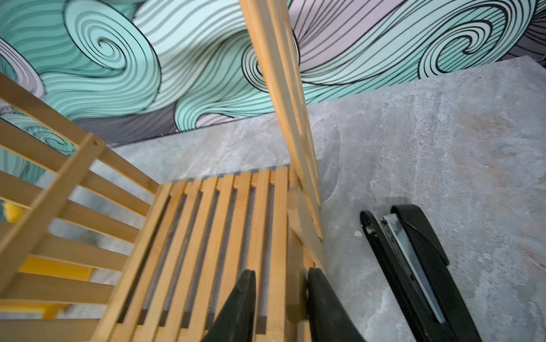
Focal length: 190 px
Input: Is the black stapler near (413, 266) positioned less than 7 centimetres from the arm's fingertips? (yes/no)
Output: No
